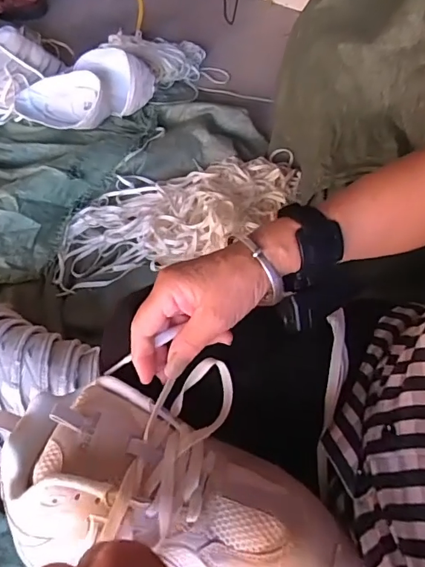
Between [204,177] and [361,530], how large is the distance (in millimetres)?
750

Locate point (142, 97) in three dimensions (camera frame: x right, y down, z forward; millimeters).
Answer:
(-184, -486, 1116)

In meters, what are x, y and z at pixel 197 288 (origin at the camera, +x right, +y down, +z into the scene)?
(-0.012, 0.001, 0.339)

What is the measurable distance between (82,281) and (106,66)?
634mm

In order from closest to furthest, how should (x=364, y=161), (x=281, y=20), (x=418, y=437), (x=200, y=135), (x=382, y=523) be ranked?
(x=418, y=437)
(x=382, y=523)
(x=364, y=161)
(x=200, y=135)
(x=281, y=20)

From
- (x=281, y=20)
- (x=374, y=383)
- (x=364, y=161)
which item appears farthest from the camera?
(x=281, y=20)

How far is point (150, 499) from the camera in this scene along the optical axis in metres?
0.324

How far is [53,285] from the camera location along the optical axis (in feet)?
2.844

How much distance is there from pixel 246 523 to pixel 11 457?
0.178 meters

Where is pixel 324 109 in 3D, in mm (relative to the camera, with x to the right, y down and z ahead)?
(196, -310, 782)

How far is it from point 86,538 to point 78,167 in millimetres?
778

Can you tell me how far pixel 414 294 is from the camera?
2.386 feet

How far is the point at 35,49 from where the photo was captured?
1105 millimetres

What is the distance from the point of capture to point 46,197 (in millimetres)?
905

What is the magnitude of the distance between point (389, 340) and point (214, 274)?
0.558 ft

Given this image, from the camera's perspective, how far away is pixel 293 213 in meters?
0.374

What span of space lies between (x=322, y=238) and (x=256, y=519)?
197mm

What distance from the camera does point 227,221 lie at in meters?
0.835

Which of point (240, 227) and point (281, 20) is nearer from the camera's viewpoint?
point (240, 227)

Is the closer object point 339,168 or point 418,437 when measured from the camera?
point 418,437

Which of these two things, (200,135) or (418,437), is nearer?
(418,437)

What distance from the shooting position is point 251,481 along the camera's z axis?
349mm

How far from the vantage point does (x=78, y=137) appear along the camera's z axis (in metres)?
1.062
